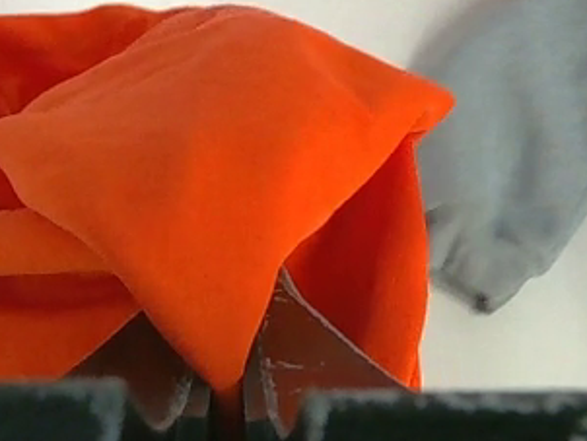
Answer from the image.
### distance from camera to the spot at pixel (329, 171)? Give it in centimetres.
~11.5 cm

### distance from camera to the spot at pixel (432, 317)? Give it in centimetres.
~58.5 cm

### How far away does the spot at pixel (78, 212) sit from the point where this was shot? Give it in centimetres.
~11.0 cm

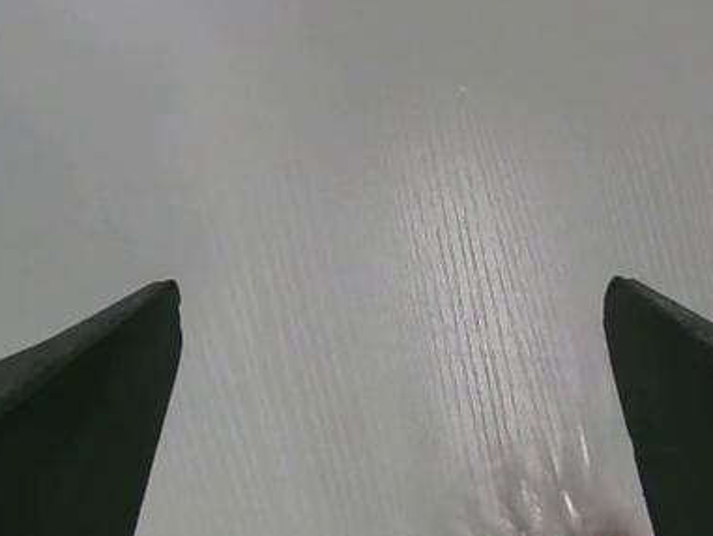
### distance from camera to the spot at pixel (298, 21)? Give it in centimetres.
~28.1 cm

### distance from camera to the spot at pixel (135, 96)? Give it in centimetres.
~26.9 cm

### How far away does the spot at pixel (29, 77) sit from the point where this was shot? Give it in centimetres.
~26.0 cm

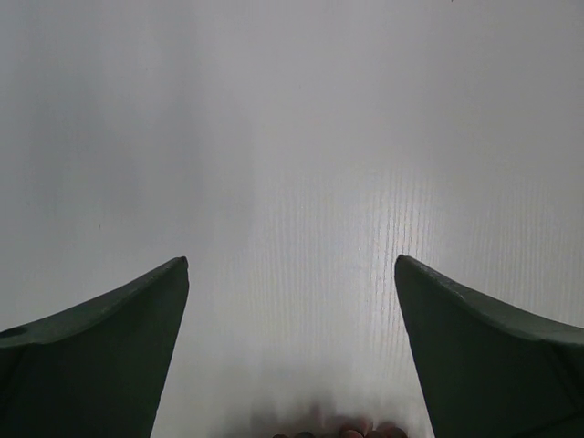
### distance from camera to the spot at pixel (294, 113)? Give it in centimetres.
~26.3 cm

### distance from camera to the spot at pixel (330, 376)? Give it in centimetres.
~29.3 cm

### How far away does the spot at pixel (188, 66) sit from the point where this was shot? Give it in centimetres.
~25.0 cm

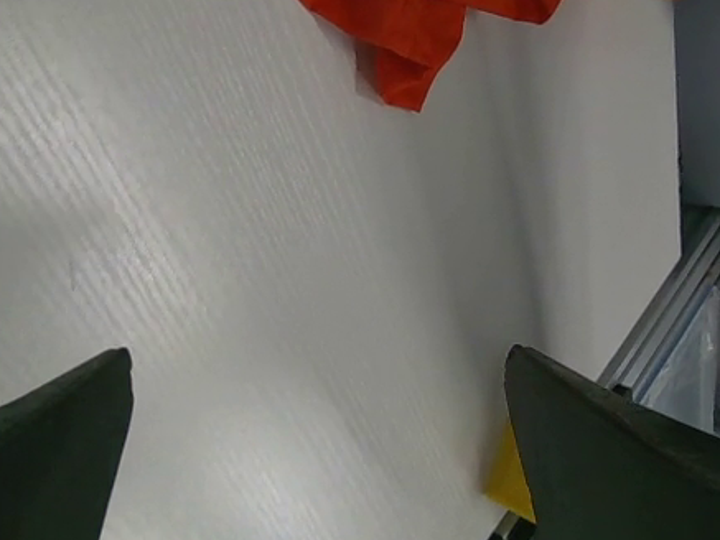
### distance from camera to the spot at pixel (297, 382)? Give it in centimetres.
~25.7 cm

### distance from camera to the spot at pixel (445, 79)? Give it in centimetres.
~28.4 cm

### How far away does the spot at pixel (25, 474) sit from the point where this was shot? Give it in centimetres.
~9.3 cm

